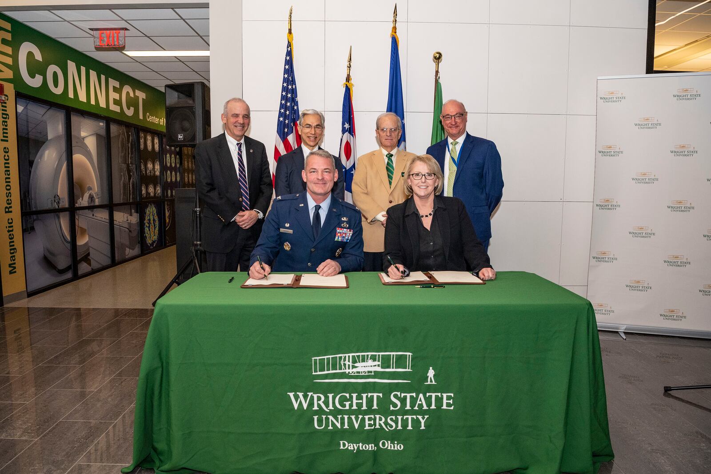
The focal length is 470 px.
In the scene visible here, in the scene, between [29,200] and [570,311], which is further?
[29,200]

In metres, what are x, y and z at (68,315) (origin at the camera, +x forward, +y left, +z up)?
(4.38, 2.67, -0.73)

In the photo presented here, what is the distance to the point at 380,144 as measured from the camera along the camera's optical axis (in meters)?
3.34

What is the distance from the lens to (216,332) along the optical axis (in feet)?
5.72

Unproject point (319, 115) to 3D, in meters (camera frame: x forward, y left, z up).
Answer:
(3.25, 0.25, 0.84)

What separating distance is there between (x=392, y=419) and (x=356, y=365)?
26 centimetres

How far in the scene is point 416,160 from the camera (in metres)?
2.46

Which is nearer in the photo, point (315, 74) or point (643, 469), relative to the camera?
point (643, 469)

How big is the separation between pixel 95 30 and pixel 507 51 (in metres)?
4.41

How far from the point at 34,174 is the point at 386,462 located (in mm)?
5231

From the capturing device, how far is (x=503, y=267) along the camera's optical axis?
4.27m

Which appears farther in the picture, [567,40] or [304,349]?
[567,40]

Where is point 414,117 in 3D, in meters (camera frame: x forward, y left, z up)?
(4.12, -0.52, 1.04)

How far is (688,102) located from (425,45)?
2.12 m

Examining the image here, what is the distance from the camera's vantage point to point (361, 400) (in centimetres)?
177

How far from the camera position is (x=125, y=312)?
178 inches

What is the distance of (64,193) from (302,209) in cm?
469

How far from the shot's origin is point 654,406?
8.41ft

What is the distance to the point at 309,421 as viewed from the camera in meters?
1.78

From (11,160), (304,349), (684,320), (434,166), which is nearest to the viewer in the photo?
(304,349)

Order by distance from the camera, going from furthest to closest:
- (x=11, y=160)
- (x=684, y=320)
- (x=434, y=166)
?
(x=11, y=160), (x=684, y=320), (x=434, y=166)

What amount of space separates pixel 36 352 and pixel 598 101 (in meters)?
4.73

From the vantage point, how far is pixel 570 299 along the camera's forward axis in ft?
5.94
